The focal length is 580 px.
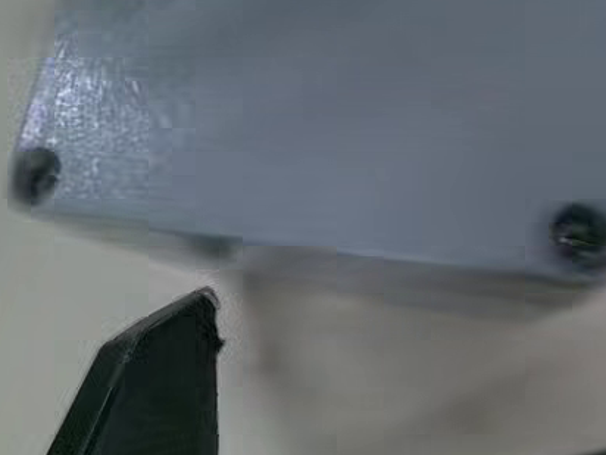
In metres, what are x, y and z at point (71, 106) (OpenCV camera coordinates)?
(-0.032, -0.017, 0.081)

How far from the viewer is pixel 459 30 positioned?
69mm

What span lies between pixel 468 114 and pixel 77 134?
0.170 feet

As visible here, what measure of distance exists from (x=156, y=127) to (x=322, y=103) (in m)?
0.02

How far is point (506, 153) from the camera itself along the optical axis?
0.07m

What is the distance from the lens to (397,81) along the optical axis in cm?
6.9

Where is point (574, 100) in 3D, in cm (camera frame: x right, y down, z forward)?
(3.2, -1.5, 6.6)

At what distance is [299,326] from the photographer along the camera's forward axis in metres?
0.12

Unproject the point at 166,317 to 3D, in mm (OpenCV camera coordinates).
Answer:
(-22, 14, 94)

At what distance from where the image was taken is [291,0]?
0.08 m

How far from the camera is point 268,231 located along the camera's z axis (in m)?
0.07

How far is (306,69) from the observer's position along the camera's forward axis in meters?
0.07

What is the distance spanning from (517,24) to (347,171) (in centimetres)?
2.7

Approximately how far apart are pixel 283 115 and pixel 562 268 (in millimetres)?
38

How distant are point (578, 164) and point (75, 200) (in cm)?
6.4

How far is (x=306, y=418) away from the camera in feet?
0.37

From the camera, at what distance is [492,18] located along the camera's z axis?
68 millimetres
